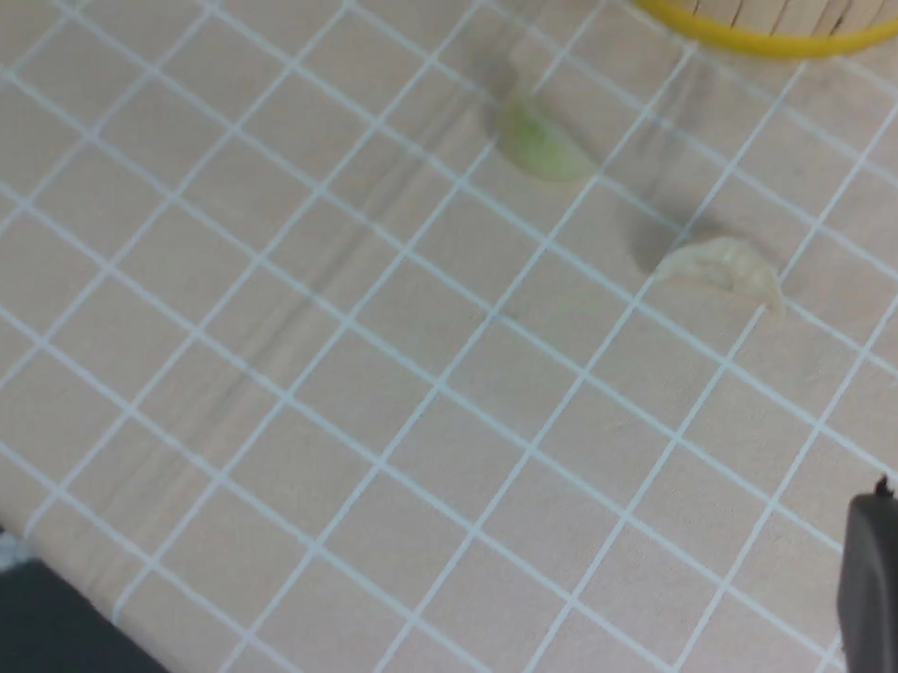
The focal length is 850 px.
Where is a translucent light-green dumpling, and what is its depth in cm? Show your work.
Pixel: (539, 146)
Edge pixels: (502, 109), (572, 181)
Apparent span = √((572 - 502)² + (181 - 109)²) = 100 px
True span ≈ 4.8 cm
Distance from the camera = focal length · true span / apparent span = 850 · 4.8 / 100 = 40.8 cm
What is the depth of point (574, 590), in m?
0.346
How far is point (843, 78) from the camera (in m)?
0.416
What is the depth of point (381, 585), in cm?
34.3
